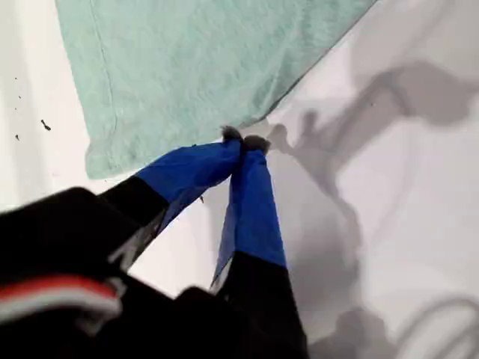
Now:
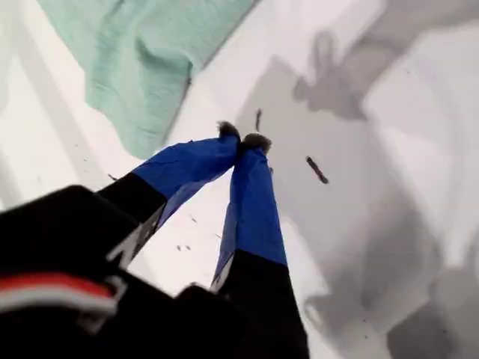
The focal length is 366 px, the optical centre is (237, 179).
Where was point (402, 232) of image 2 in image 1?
[332, 259]
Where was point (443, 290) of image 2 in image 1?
[351, 317]
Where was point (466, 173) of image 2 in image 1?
[403, 225]
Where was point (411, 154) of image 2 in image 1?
[362, 195]
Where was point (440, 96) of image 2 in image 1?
[404, 154]
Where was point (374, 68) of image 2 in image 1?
[356, 108]
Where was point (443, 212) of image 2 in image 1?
[373, 252]
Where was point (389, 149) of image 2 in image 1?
[345, 185]
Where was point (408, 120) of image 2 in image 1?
[370, 164]
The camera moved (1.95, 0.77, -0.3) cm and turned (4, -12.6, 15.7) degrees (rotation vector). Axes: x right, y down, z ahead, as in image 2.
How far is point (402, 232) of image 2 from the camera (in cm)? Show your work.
In image 1: (332, 259)
Lens distortion: small
Corrected for the turn = (332, 259) rotated by (-4, 12.6, -15.7) degrees = (451, 251)
Disparity in x = 451 - 402 = 49 px
Pixels from centre = 451 - 237 = 214 px
Depth = (focal length * move right - pixels from centre * move ahead) / disparity = (366 * 1.95 - 214 * (-0.3)) / 49 = (713.7 - (-64.2)) / 49 = 777.9 / 49 = 15.9 cm
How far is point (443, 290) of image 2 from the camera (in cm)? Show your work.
In image 1: (351, 317)
Lens distortion: small
Corrected for the turn = (351, 317) rotated by (-4, 12.6, -15.7) degrees = (495, 311)
Disparity in x = 495 - 443 = 52 px
Pixels from centre = 495 - 237 = 258 px
Depth = (focal length * move right - pixels from centre * move ahead) / disparity = (366 * 1.95 - 258 * (-0.3)) / 52 = (713.7 - (-77.4)) / 52 = 791.1 / 52 = 15.2 cm
